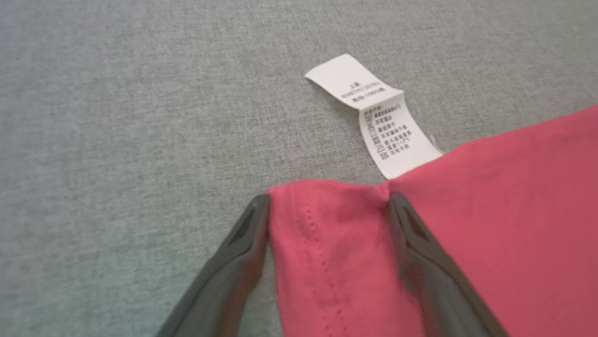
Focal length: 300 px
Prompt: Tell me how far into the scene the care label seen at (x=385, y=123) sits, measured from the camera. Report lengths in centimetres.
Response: 11.6 cm, roughly.

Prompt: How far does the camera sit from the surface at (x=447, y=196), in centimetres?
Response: Looks like 10.3 cm.

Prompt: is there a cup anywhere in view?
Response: no, there's no cup

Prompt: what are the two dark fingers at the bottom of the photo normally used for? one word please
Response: gripping

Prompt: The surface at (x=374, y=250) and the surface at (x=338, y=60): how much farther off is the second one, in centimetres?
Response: I'd say 3.6 cm.

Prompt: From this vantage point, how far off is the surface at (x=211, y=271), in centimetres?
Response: The depth is 7.4 cm.

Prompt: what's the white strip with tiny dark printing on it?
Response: it's a fabric tag sewn onto the edge of the cloth.

